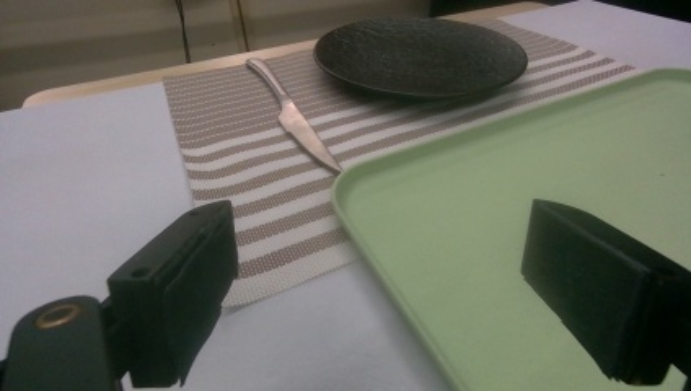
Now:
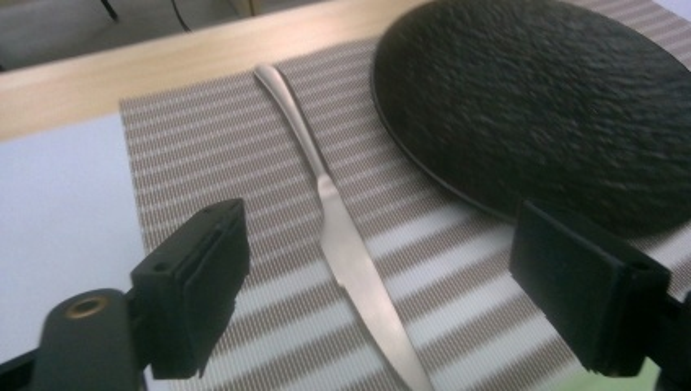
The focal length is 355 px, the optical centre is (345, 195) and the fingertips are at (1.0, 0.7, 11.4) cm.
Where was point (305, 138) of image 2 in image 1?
[275, 85]
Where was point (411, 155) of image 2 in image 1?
[341, 77]
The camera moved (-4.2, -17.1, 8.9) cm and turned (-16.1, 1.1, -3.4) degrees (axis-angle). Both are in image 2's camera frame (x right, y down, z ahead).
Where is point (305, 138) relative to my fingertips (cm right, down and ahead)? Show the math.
Same point in image 1: (275, 85)
Lens distortion: small
Without the rotation = (275, 85) rotated by (16.1, -1.1, 3.4) degrees = (268, -44)
Parallax in y = -44 - 138 = -182 px
Pixels from centre = -44 - 195 = -239 px
Depth = (focal length · move down - pixels from centre · move ahead) / parallax = (355 · (-17.1) - (-239) · 8.9) / (-182) = (-6070.5 - (-2127.1)) / (-182) = -3943.4 / (-182) = 21.7 cm
Right of the camera = (x - centre x) · depth / focal length = (305 - 345) · 21.7 / 355 = -2.4 cm
Down from the camera = (y - centre y) · depth / focal length = (138 - 195) · 21.7 / 355 = -3.5 cm
From the fingertips = (right, down, depth) - fingertips = (-2.4, -3.5, 21.7) - (1.0, 0.7, 11.4) = (-3.4, -4.2, 10.3) cm
If I closed now, would that point be between the fingertips? no
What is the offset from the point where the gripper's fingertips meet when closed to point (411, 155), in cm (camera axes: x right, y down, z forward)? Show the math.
Same point in image 1: (341, 77)
Lens distortion: small
Without the rotation = (341, 77) rotated by (16.1, -1.1, 3.4) degrees = (344, -49)
Parallax in y = -49 - 155 = -204 px
Pixels from centre = -49 - 195 = -244 px
Depth = (focal length · move down - pixels from centre · move ahead) / parallax = (355 · (-17.1) - (-244) · 8.9) / (-204) = (-6070.5 - (-2171.6)) / (-204) = -3898.9 / (-204) = 19.1 cm
Right of the camera = (x - centre x) · depth / focal length = (411 - 345) · 19.1 / 355 = 3.6 cm
Down from the camera = (y - centre y) · depth / focal length = (155 - 195) · 19.1 / 355 = -2.2 cm
From the fingertips = (right, down, depth) - fingertips = (3.6, -2.2, 19.1) - (1.0, 0.7, 11.4) = (2.6, -2.9, 7.7) cm
If I closed now, would that point be between the fingertips? no
